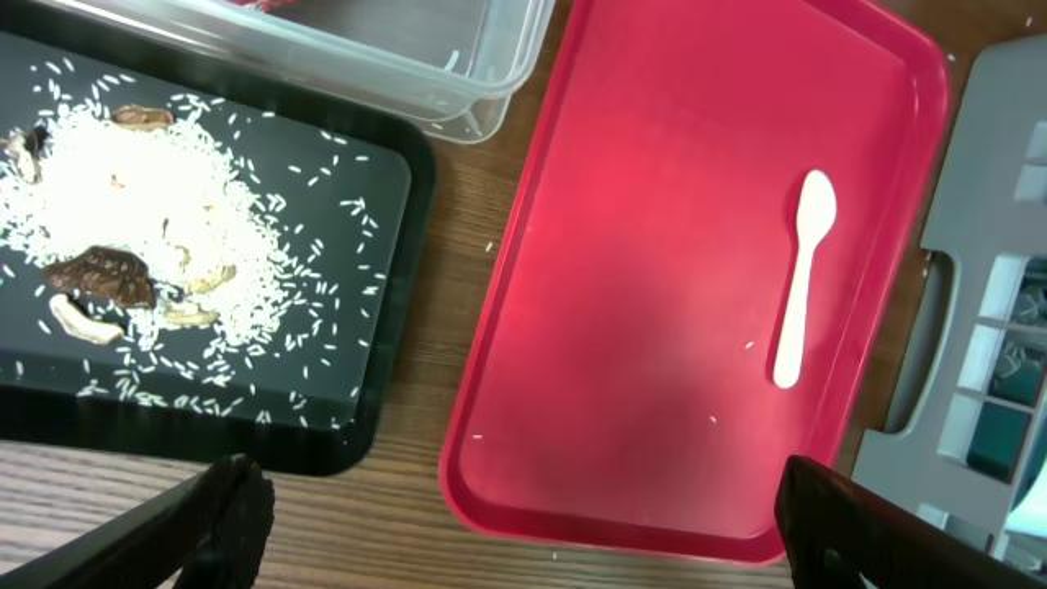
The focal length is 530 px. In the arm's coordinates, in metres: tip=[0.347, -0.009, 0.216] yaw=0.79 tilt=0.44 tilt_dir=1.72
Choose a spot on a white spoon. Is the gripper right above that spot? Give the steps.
White spoon: pixel (815, 215)
Going straight down, the gripper lands at: (416, 313)
Error right in the picture ≈ 0.277 m
Error up in the picture ≈ 0.065 m
Picture right, in the arm's axes = (cos(yaw), sin(yaw)) = (cos(0.79), sin(0.79)) = (0.704, 0.710)
Picture up, in the arm's axes = (-sin(yaw), cos(yaw)) = (-0.710, 0.704)
Move = error right · picture right + error up · picture up = 0.277 · (0.704, 0.710) + 0.065 · (-0.710, 0.704) = (0.149, 0.242) m
New position = tip + move = (0.347, -0.009) + (0.149, 0.242) = (0.496, 0.233) m
Distance to move = √(0.149² + 0.242²) = 0.284 m
Lined up (within 0.02 m)? 0.284 ≥ 0.02, so no
